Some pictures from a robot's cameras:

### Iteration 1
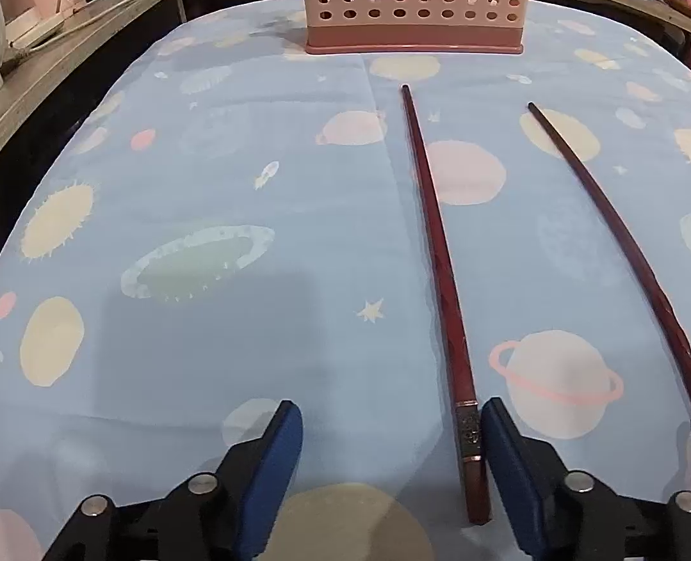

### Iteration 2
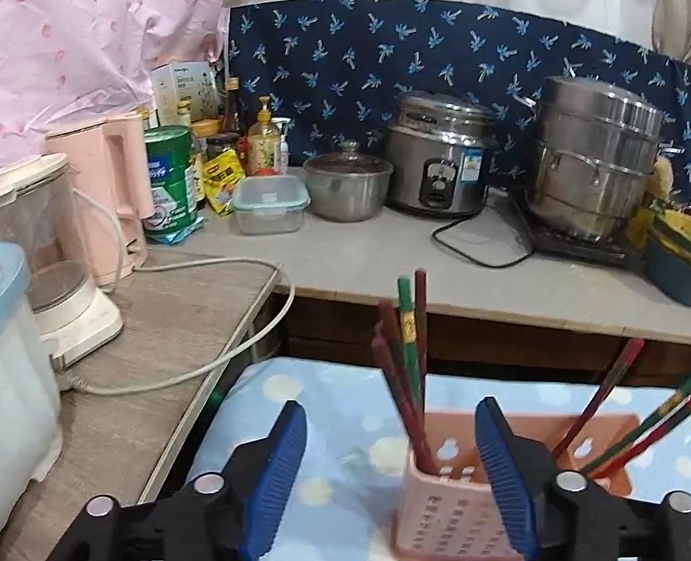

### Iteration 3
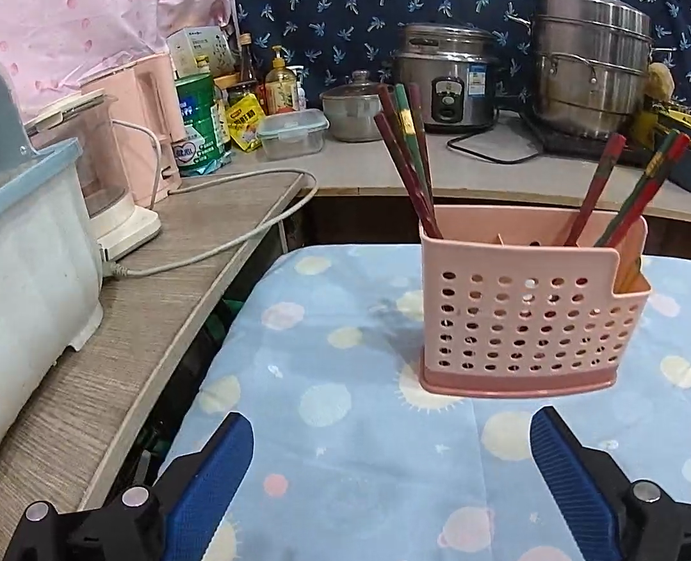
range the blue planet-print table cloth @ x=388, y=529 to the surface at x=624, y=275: 27.4 centimetres
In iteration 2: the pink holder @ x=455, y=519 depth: 22.4 centimetres
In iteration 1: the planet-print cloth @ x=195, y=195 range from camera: 19.0 centimetres
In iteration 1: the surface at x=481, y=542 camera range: 9.4 centimetres
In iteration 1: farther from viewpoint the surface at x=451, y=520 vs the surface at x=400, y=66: The surface at x=400, y=66
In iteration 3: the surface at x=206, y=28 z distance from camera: 90.3 centimetres
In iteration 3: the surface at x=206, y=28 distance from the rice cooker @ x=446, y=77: 69.4 centimetres
